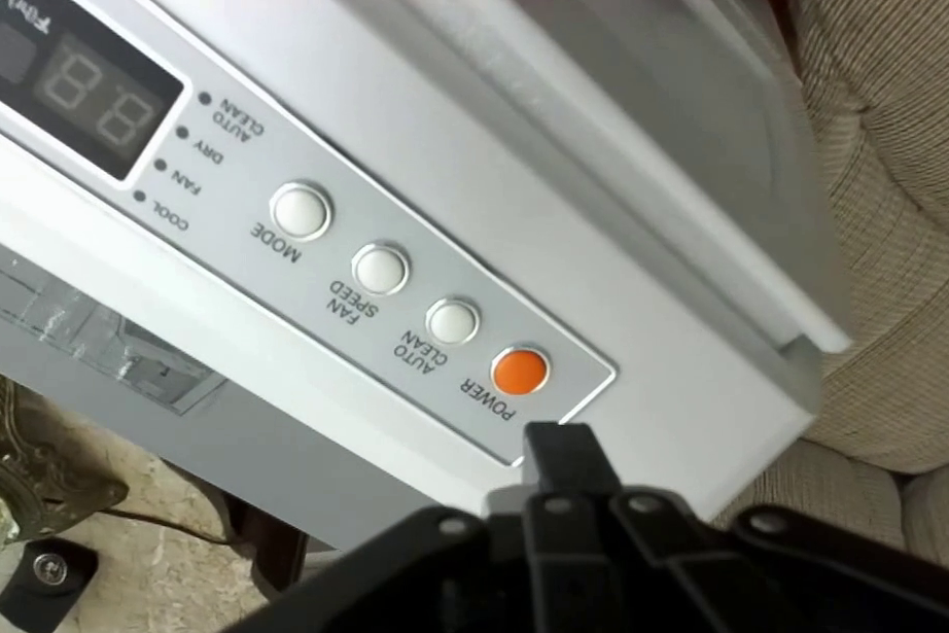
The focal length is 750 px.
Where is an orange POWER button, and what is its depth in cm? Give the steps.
Position in the image: (520, 372)
Edge pixels: (491, 372), (549, 372)
Size in pixels = 549 - 491 = 58 px
Actual size ≈ 1.7 cm
Depth = focal length · actual size / size in pixels = 750 · 1.7 / 58 = 22.0 cm
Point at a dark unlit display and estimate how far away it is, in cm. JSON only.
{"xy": [74, 86], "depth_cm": 17.7}
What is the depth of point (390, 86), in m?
0.181
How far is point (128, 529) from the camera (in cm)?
75.1
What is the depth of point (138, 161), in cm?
18.7
